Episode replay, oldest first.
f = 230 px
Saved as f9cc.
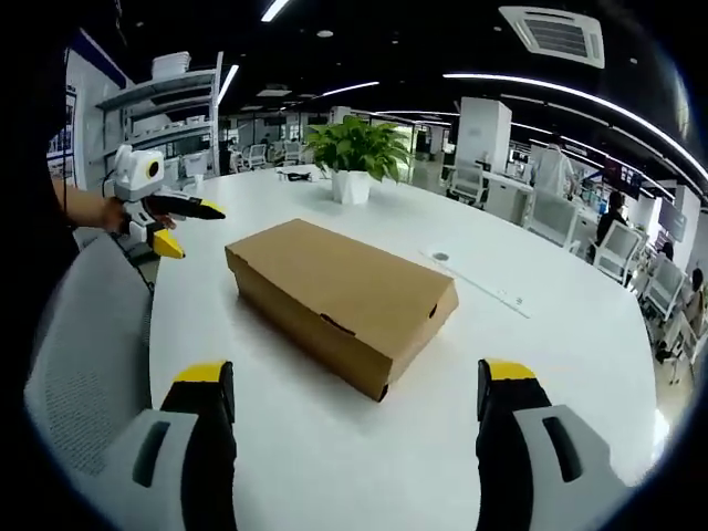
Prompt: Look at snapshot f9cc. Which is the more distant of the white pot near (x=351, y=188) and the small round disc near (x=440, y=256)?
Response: The white pot.

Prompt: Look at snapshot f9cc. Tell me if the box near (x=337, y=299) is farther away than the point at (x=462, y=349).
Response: Nope.

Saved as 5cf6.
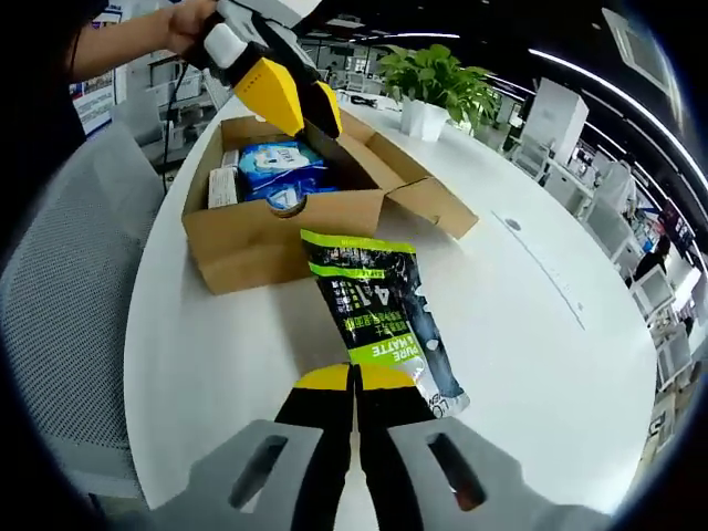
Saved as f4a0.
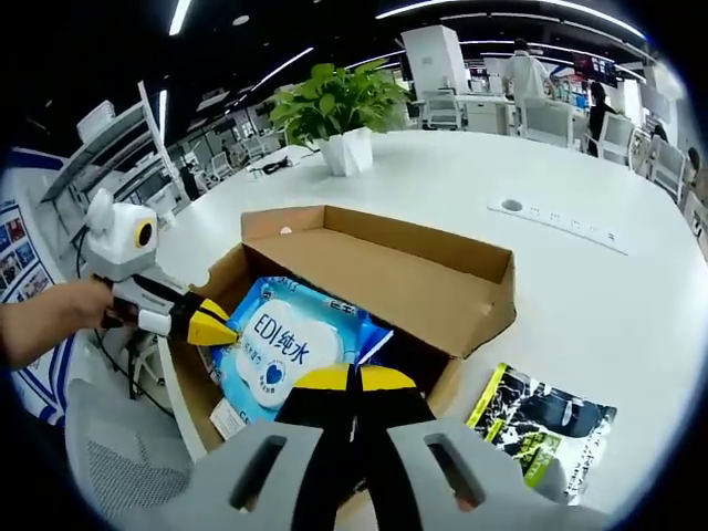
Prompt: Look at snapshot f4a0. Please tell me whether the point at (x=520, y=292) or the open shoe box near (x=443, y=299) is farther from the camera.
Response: The point at (x=520, y=292).

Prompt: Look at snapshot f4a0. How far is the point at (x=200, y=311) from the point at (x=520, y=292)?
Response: 343 mm.

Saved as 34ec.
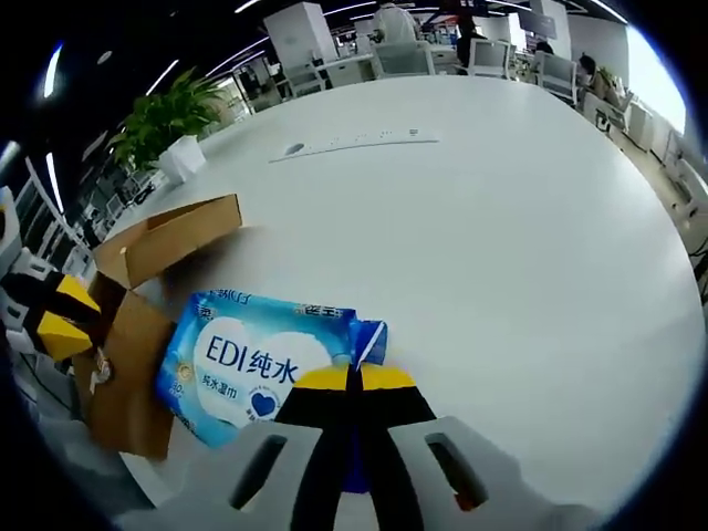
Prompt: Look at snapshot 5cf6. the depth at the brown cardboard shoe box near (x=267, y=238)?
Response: 164 mm.

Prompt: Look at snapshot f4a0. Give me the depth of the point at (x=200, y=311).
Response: 186 mm.

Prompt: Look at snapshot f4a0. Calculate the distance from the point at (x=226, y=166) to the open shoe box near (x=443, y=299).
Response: 5842 mm.

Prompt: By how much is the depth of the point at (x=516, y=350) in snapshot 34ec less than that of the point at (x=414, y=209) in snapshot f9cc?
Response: 725 mm.

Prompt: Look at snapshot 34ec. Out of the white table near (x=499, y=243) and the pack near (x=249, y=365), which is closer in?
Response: The pack.

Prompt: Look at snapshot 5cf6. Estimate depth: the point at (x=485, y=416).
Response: 147 mm.

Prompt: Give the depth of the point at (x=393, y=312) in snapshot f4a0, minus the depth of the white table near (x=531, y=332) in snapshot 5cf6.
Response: -58 mm.

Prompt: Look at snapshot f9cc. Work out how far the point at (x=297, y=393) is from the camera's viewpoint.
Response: 228 mm.

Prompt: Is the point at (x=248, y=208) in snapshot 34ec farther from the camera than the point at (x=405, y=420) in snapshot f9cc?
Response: Yep.

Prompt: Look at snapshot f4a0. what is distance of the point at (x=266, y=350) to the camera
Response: 160 mm.

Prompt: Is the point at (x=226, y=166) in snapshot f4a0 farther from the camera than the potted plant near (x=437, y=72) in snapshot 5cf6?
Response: Yep.

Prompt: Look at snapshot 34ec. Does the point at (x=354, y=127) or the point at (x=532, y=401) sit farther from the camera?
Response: The point at (x=354, y=127).

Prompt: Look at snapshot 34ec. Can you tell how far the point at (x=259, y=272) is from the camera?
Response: 218 mm.

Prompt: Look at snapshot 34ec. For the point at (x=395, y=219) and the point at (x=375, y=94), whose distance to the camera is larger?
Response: The point at (x=375, y=94).

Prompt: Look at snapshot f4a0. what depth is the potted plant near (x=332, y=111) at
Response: 464 mm.

